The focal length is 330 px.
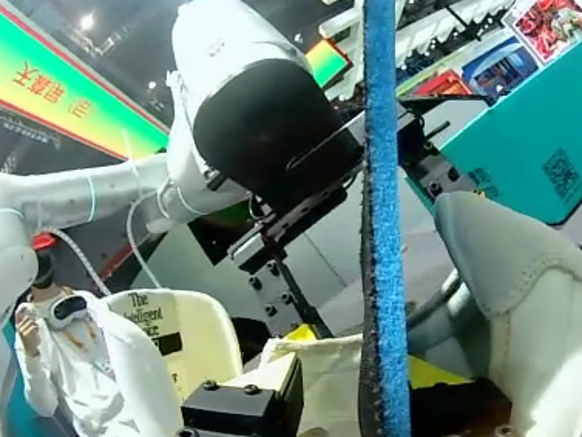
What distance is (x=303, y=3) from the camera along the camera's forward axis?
5.925m

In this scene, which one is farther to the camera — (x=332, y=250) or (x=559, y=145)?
(x=332, y=250)

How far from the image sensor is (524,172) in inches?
10.40

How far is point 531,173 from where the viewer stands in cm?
25.7

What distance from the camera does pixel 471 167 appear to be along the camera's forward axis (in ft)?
1.172

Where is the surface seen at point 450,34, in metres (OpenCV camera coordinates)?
(3.777, -4.776, 6.648)

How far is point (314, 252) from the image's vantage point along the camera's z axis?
8.323 feet

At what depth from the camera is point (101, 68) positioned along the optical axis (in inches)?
195.26

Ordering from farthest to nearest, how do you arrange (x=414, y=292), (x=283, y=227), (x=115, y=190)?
1. (x=115, y=190)
2. (x=414, y=292)
3. (x=283, y=227)

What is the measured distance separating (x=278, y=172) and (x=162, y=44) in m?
6.498

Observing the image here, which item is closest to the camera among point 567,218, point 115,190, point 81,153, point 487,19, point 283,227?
point 283,227

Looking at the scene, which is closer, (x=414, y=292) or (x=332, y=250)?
(x=414, y=292)

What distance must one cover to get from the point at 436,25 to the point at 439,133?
20.836ft

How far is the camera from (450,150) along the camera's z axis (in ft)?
1.247

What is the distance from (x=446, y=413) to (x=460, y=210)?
6.3 centimetres

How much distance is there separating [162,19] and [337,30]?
3830 millimetres

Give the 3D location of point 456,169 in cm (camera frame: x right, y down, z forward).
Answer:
(8.2, -2.6, 14.8)

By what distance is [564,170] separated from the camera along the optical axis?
0.810 feet

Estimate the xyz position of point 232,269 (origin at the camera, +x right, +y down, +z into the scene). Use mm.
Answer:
(-484, 406, 2627)

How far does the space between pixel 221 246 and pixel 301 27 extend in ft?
19.317

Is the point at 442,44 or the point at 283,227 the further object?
the point at 442,44

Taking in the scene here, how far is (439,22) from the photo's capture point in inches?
262.35

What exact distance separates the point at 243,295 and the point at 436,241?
7.137 ft
